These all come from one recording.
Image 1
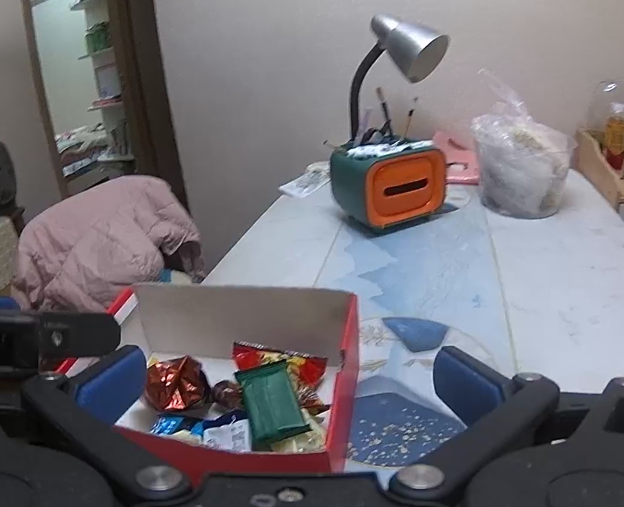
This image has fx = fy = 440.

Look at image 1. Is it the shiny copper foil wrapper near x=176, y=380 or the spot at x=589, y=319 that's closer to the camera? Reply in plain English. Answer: That's the shiny copper foil wrapper near x=176, y=380.
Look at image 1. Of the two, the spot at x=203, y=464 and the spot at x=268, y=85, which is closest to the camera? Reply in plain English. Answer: The spot at x=203, y=464 is closer.
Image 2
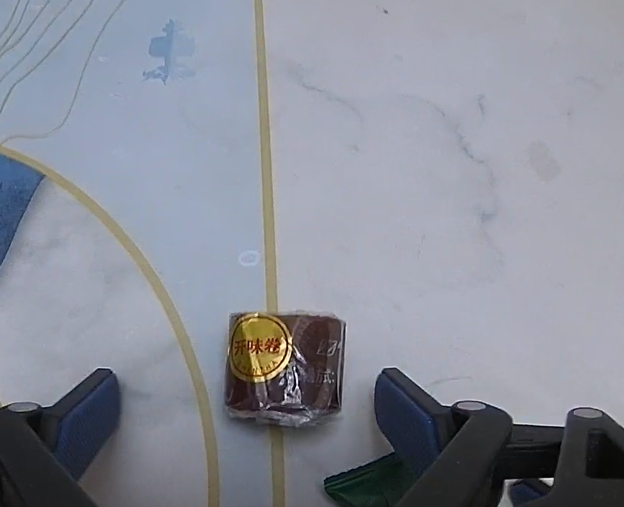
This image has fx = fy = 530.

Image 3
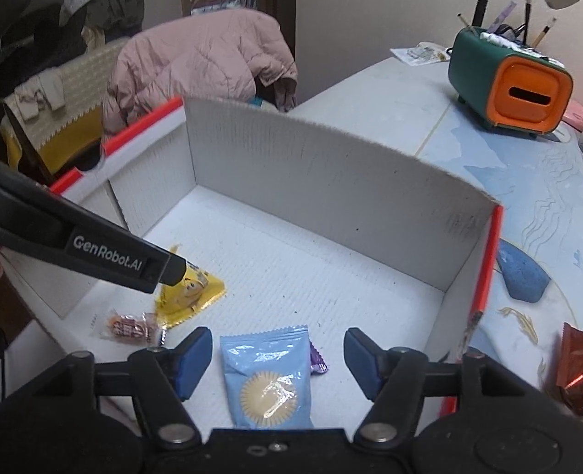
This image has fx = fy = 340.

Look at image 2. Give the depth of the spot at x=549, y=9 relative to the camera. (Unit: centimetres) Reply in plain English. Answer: The spot at x=549, y=9 sits about 28.2cm away.
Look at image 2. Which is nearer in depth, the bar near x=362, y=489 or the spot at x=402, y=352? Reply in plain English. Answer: I'd say the bar near x=362, y=489.
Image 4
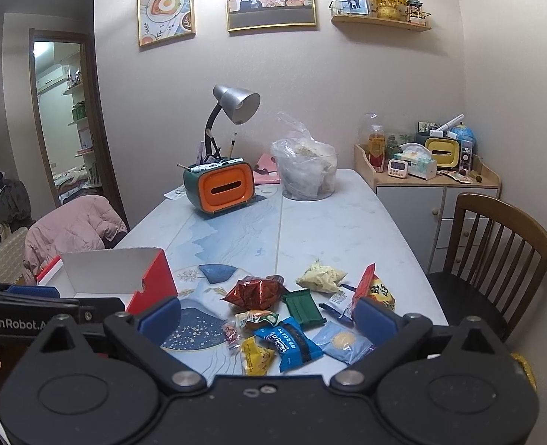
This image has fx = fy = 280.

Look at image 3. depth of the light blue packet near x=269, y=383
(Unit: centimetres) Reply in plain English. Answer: Roughly 20.0cm from the viewpoint.
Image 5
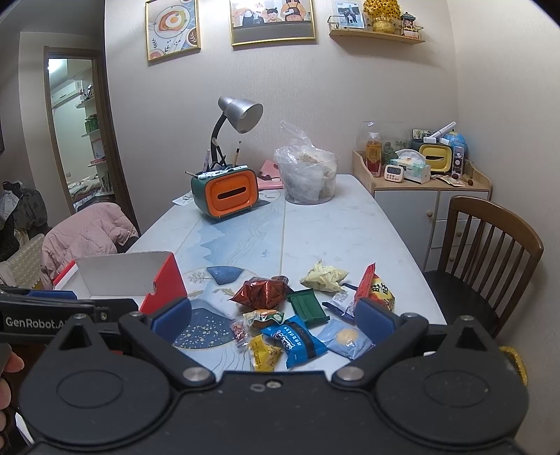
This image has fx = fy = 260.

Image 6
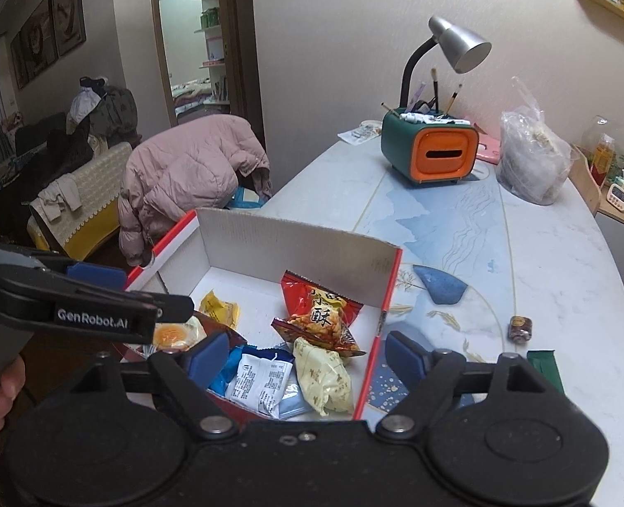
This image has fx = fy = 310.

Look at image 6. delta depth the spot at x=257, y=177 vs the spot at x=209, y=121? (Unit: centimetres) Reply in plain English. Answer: Close to 16.3cm.
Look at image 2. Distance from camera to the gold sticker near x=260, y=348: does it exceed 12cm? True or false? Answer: true
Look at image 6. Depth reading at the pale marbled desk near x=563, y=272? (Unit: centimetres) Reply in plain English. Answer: Depth: 42.9cm.
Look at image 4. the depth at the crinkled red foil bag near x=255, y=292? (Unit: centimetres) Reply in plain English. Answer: I'd say 43.6cm.
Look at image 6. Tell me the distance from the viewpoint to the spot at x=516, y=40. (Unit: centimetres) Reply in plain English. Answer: Approximately 64.8cm.
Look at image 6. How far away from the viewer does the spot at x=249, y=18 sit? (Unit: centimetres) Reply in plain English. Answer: Roughly 204.1cm from the viewpoint.
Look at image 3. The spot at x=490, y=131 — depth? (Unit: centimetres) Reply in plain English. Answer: Around 47.2cm.
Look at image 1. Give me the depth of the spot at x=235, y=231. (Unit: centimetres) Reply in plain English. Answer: About 150.7cm from the camera.
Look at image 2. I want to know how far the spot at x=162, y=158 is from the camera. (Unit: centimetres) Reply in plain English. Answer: Around 18.8cm.
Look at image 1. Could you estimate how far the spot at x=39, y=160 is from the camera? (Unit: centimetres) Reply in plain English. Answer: Its depth is about 186.4cm.
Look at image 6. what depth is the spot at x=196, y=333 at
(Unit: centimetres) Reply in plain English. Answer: Somewhere near 25.8cm.
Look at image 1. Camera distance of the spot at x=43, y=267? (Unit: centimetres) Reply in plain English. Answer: Looks like 100.4cm.
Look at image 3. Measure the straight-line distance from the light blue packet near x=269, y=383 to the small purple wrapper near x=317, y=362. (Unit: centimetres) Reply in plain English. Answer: The distance is about 4.2cm.
